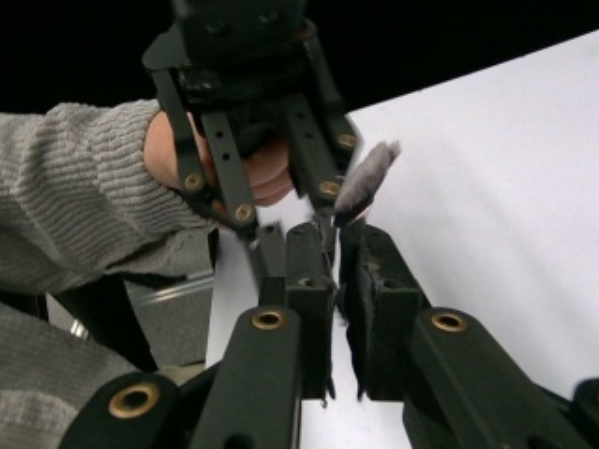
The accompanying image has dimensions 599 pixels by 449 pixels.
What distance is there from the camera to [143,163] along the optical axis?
0.25 m

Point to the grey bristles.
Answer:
(365, 173)

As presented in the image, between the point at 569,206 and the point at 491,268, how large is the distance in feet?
0.26

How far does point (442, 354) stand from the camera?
6.2cm

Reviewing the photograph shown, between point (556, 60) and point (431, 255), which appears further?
point (556, 60)

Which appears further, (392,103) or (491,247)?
(392,103)

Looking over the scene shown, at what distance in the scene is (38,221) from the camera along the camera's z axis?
0.30m

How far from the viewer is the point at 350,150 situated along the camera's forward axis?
16.4 centimetres

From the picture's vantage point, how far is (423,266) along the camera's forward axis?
11.53 inches

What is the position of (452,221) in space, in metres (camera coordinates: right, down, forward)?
(0.118, -0.002, 0.317)

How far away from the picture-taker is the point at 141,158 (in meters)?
0.25

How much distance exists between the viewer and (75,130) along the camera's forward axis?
285 millimetres

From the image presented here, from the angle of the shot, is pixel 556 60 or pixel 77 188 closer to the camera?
pixel 77 188

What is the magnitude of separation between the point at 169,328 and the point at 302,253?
4.119ft

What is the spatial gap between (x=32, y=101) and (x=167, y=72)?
918 mm

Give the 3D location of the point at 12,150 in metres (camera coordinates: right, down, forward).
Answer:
(-0.210, -0.054, 0.293)

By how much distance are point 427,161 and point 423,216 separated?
7.6 centimetres

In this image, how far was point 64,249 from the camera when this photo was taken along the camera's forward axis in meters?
0.32
